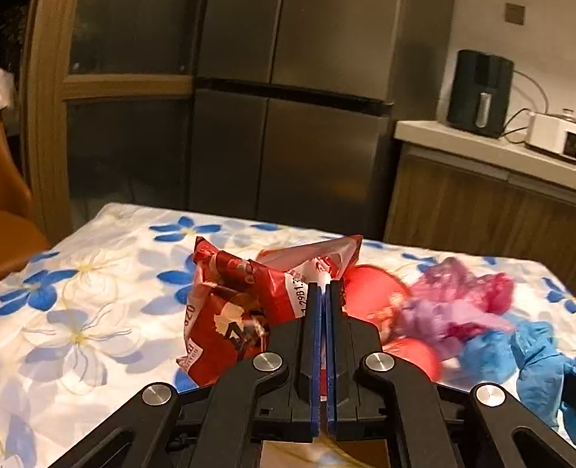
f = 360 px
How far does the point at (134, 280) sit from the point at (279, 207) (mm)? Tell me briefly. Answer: It comes to 763 mm.
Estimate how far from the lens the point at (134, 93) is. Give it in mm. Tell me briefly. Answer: Maybe 1030 mm.
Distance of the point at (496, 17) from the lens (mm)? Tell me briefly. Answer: 1062 mm.
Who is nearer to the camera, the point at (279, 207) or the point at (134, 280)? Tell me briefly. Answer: The point at (134, 280).
